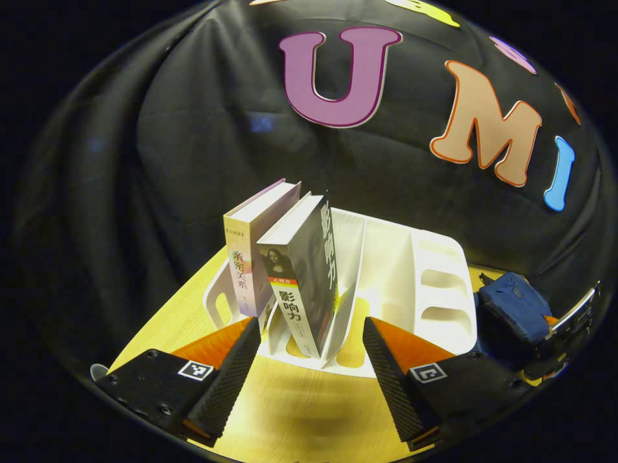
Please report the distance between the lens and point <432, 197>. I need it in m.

around 0.419 m

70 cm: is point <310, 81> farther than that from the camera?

no

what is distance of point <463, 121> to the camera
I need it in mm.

around 275 mm

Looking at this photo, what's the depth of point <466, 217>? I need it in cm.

around 41.9 cm

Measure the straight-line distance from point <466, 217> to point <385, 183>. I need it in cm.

around 24.7 cm

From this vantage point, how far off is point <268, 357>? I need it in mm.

around 254 mm

